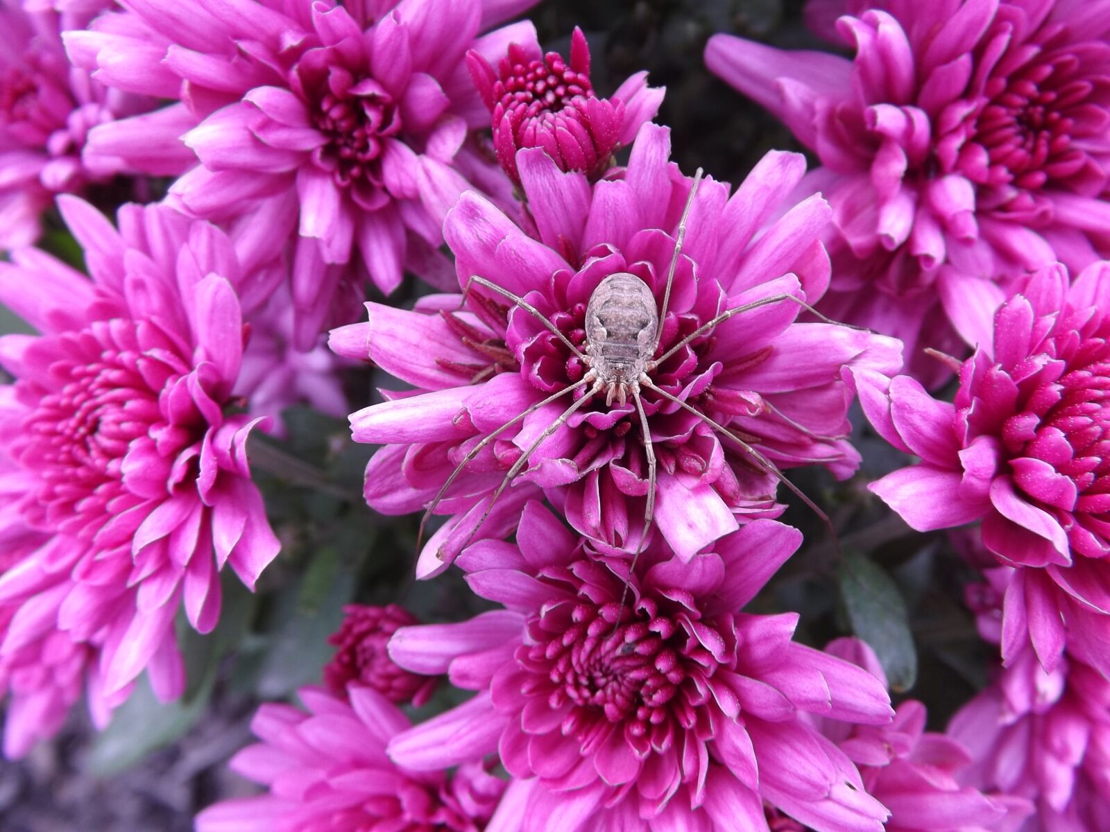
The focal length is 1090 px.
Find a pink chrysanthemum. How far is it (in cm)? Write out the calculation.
Pixel: (535, 363)
Endpoints: (353, 421), (899, 345)
Span in the image = sqrt((899 - 353)^2 + (421 - 345)^2) = 551 px
Real span ≈ 4.2 cm
Depth = focal length * real span / span in the image = 1090 * 4.2 / 551 = 8.3 cm
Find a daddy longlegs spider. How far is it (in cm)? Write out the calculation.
Pixel: (621, 374)
Endpoints: (417, 537), (787, 294)
Span in the image = sqrt((787 - 417)^2 + (537 - 294)^2) = 443 px
Real span ≈ 3.3 cm
Depth = focal length * real span / span in the image = 1090 * 3.3 / 443 = 8.1 cm
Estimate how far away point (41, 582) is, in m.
0.10
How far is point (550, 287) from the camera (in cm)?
8.3
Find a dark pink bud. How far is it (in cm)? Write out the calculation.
Pixel: (549, 108)
Endpoints: (467, 55), (614, 150)
Span in the image = sqrt((614 - 467)^2 + (150 - 55)^2) = 175 px
Real span ≈ 1.4 cm
Depth = focal length * real span / span in the image = 1090 * 1.4 / 175 = 8.7 cm
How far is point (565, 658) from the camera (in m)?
0.09
